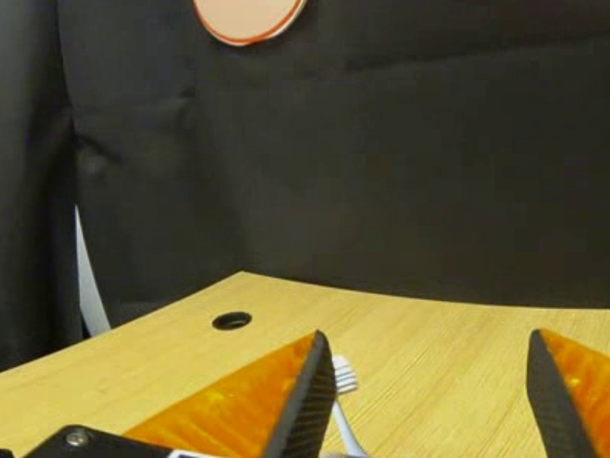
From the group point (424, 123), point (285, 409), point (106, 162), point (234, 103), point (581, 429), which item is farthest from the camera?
point (106, 162)

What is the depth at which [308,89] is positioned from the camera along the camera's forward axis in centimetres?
56.4

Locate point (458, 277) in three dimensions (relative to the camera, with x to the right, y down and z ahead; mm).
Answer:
(180, 70, 567)

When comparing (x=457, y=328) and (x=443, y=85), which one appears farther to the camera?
(x=457, y=328)

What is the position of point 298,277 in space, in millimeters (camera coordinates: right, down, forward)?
(-12, 87, 774)

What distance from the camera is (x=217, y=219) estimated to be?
819 mm

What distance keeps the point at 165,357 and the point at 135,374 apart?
2.03 inches

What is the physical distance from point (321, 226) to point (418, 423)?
34.0cm

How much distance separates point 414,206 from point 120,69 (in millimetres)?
543

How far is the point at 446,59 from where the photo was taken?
42.3cm

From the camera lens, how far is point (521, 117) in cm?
40.4

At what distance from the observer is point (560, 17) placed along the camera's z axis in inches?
12.86

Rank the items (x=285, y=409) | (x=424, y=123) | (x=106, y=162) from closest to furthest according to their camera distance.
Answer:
(x=285, y=409) < (x=424, y=123) < (x=106, y=162)

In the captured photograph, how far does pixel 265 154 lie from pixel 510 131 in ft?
1.163

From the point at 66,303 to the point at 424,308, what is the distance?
0.708 meters

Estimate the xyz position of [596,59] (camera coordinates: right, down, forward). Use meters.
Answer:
(0.238, -0.153, 0.326)

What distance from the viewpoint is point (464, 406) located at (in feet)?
1.358

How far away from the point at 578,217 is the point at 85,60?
804mm

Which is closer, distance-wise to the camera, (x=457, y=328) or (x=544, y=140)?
(x=544, y=140)

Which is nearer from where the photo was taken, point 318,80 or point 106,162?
point 318,80

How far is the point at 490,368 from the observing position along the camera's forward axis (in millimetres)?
455

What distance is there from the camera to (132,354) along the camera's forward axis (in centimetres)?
64.5

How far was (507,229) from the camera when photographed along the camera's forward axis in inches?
19.10
